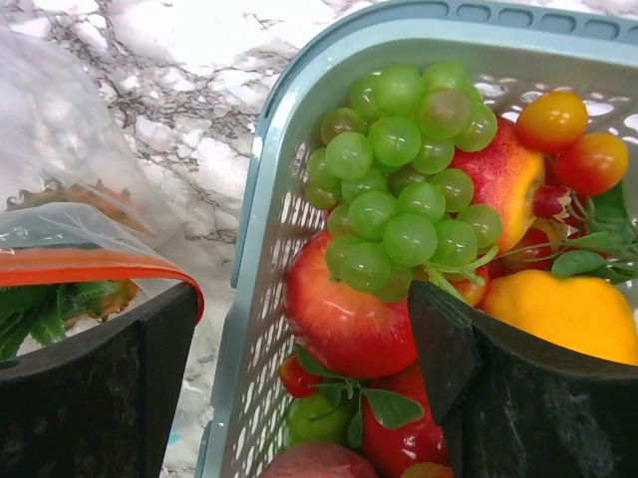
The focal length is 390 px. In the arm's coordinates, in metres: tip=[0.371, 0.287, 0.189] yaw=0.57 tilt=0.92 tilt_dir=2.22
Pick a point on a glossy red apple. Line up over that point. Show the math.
Glossy red apple: pixel (357, 334)
Spot straight below the gripper: (310, 284)
Error right in the picture ≈ 0.021 m
Error up in the picture ≈ -0.022 m
Picture right, in the arm's axes = (cos(yaw), sin(yaw)) = (cos(0.57), sin(0.57)) = (0.842, 0.540)
Picture up, in the arm's axes = (-sin(yaw), cos(yaw)) = (-0.540, 0.842)
Move = error right * picture right + error up * picture up = 0.021 * (0.842, 0.540) + (-0.022) * (-0.540, 0.842) = (0.030, -0.007) m
New position = tip + move = (0.371, 0.287) + (0.030, -0.007) = (0.401, 0.280) m
Distance to move = sqrt(0.030^2 + (-0.007)^2) = 0.031 m
Lined up before moving (within 0.02 m)? 0.031 >= 0.02, so no
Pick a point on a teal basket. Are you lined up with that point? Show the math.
Teal basket: pixel (523, 52)
Spot straight below the gripper: (310, 284)
Error right in the picture ≈ 0.081 m
Error up in the picture ≈ 0.085 m
Picture right, in the arm's axes = (cos(yaw), sin(yaw)) = (cos(0.57), sin(0.57)) = (0.842, 0.540)
Picture up, in the arm's axes = (-sin(yaw), cos(yaw)) = (-0.540, 0.842)
Move = error right * picture right + error up * picture up = 0.081 * (0.842, 0.540) + 0.085 * (-0.540, 0.842) = (0.022, 0.115) m
New position = tip + move = (0.371, 0.287) + (0.022, 0.115) = (0.393, 0.402) m
Distance to move = sqrt(0.022^2 + 0.115^2) = 0.117 m
Lined up (within 0.02 m)? 0.117 >= 0.02, so no
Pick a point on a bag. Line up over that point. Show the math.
Bag: pixel (63, 146)
Spot straight below the gripper: (310, 284)
Error right in the picture ≈ -0.228 m
Error up in the picture ≈ 0.107 m
Picture right, in the arm's axes = (cos(yaw), sin(yaw)) = (cos(0.57), sin(0.57)) = (0.842, 0.540)
Picture up, in the arm's axes = (-sin(yaw), cos(yaw)) = (-0.540, 0.842)
Move = error right * picture right + error up * picture up = -0.228 * (0.842, 0.540) + 0.107 * (-0.540, 0.842) = (-0.250, -0.033) m
New position = tip + move = (0.371, 0.287) + (-0.250, -0.033) = (0.121, 0.254) m
Distance to move = sqrt((-0.250)^2 + (-0.033)^2) = 0.252 m
Lined up before moving (within 0.02 m)? 0.252 >= 0.02, so no
